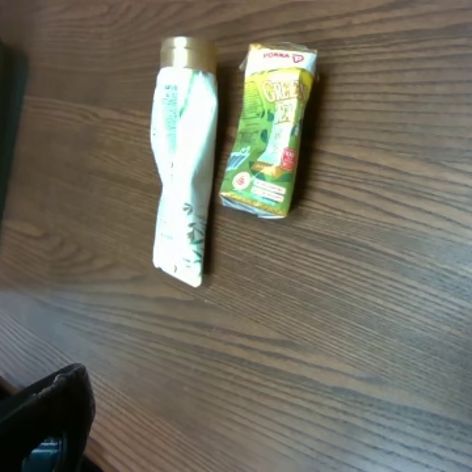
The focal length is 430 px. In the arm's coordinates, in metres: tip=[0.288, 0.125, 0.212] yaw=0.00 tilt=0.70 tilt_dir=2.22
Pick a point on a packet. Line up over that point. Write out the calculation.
Packet: pixel (256, 188)
Going straight down, the gripper lands at: (441, 317)
Error right in the picture ≈ -0.126 m
Error up in the picture ≈ 0.094 m
Picture right, in the arm's axes = (cos(yaw), sin(yaw)) = (cos(0.00), sin(0.00)) = (1.000, 0.000)
Picture up, in the arm's axes = (-sin(yaw), cos(yaw)) = (0.000, 1.000)
Move = error right × picture right + error up × picture up = -0.126 × (1.000, 0.000) + 0.094 × (0.000, 1.000) = (-0.126, 0.094) m
Goal = tip + move = (0.288, 0.125) + (-0.126, 0.094) = (0.162, 0.219) m
Distance to move = √((-0.126)² + 0.094²) = 0.157 m
Lined up before the move (within 0.02 m)? 0.157 ≥ 0.02, so no
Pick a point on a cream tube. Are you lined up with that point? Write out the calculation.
Cream tube: pixel (184, 119)
Going straight down, the gripper lands at: (441, 317)
Error right in the picture ≈ -0.201 m
Error up in the picture ≈ 0.161 m
Picture right, in the arm's axes = (cos(yaw), sin(yaw)) = (cos(0.00), sin(0.00)) = (1.000, 0.000)
Picture up, in the arm's axes = (-sin(yaw), cos(yaw)) = (0.000, 1.000)
Move = error right × picture right + error up × picture up = -0.201 × (1.000, 0.000) + 0.161 × (0.000, 1.000) = (-0.201, 0.161) m
Goal = tip + move = (0.288, 0.125) + (-0.201, 0.161) = (0.087, 0.286) m
Distance to move = √((-0.201)² + 0.161²) = 0.258 m
Lined up (within 0.02 m)? 0.258 ≥ 0.02, so no
